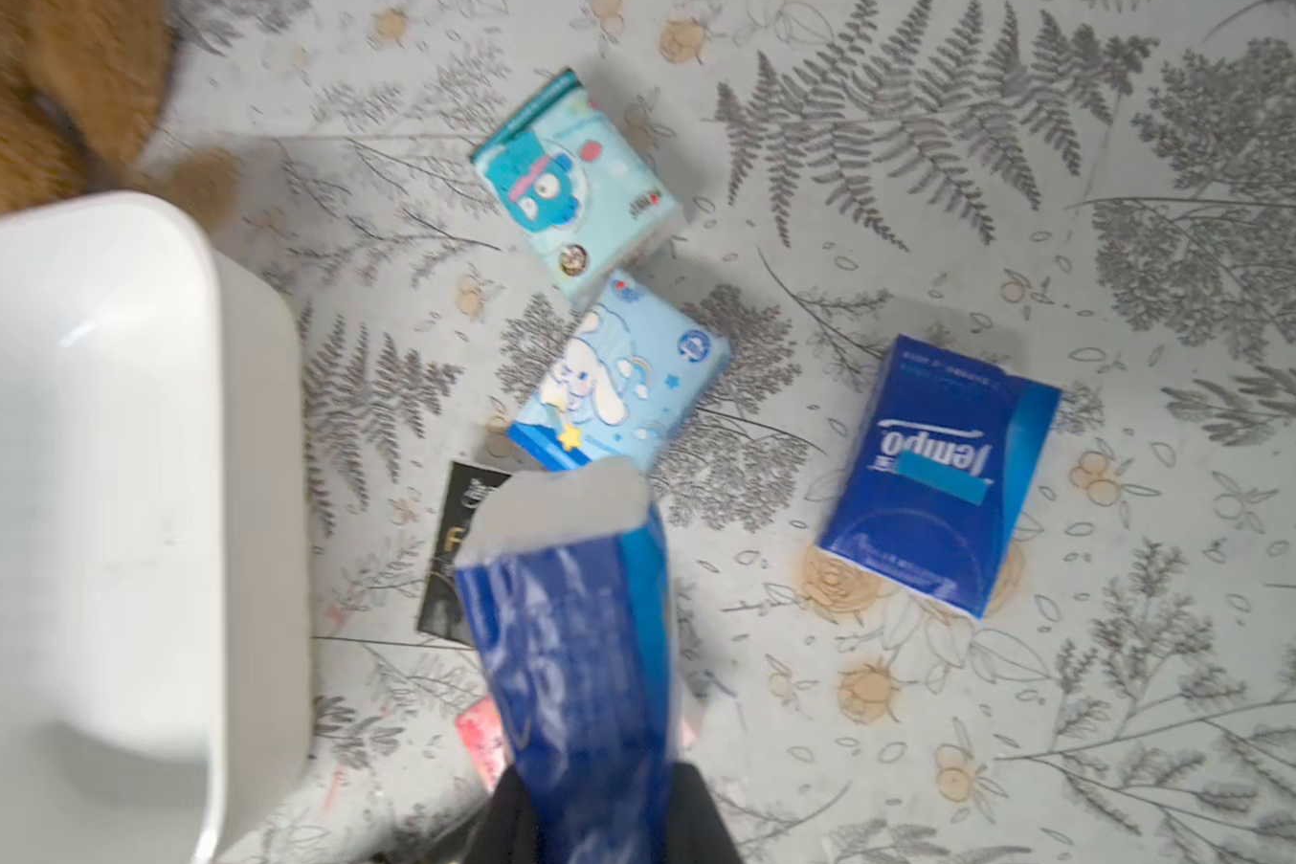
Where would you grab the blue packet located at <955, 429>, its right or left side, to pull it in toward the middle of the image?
Left
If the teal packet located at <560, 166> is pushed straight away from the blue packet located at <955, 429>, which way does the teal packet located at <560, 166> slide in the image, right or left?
Left
